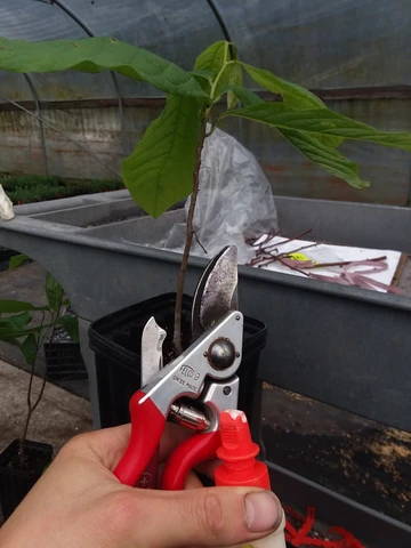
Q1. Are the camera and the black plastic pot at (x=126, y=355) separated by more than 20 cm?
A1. Yes

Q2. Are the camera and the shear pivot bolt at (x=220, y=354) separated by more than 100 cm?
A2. No

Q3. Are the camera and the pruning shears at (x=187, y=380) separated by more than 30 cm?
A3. Yes

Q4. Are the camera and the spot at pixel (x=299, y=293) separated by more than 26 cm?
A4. Yes

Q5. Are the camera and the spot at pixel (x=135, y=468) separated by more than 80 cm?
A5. No

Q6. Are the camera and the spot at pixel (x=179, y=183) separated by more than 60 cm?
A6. No

